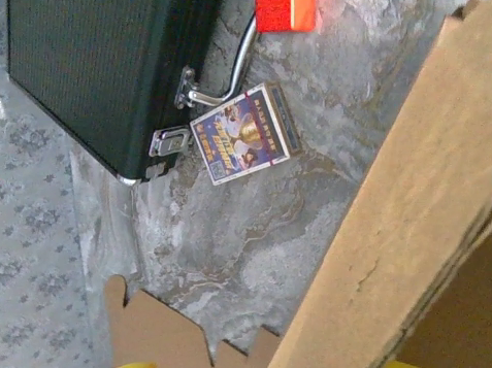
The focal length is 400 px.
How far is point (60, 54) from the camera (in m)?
0.350
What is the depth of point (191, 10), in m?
0.283
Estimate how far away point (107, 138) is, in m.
0.354
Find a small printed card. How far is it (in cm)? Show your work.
Location: (248, 135)
Edge pixels: (232, 100), (258, 169)
Span in the image = sqrt((258 - 232)**2 + (169 - 100)**2) = 74 px
Actual span ~ 5.9 cm
Distance from the camera = focal length * actual span / span in the image = 400 * 5.9 / 74 = 31.9 cm
